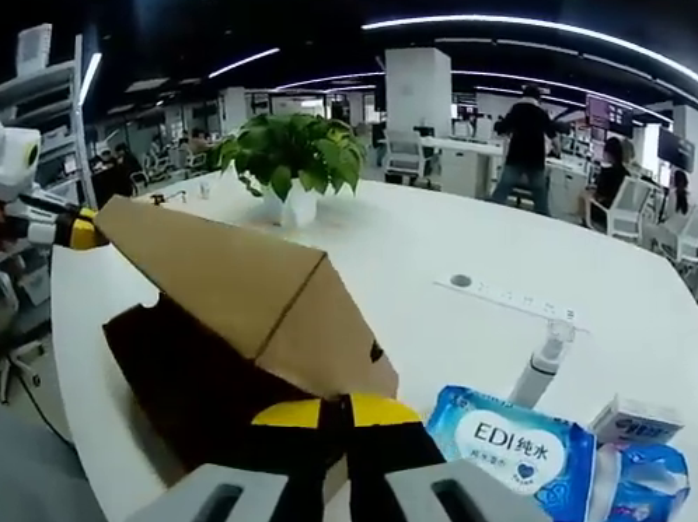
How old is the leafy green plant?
Can't tell from the photo.
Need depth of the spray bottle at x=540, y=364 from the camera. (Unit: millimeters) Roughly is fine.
approximately 208 millimeters
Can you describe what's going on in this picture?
A gripper with yellow-tipped fingers is at an open cardboard box on a white table, with another robot arm at the box's far left corner. A leafy plant, a small bottle and blue packages are also on the table. Behind it is an office with desks, chairs and several people.
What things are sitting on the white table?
A cardboard box, potted plant, bottle, blue packs, small white box and flat white strip.
